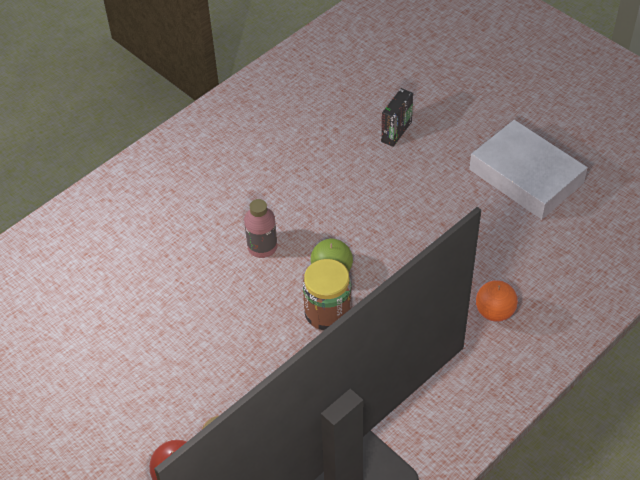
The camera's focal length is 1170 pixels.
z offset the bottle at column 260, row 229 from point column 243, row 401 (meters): 0.63
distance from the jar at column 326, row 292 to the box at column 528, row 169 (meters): 0.49
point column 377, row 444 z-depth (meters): 1.83
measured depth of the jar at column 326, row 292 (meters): 1.89
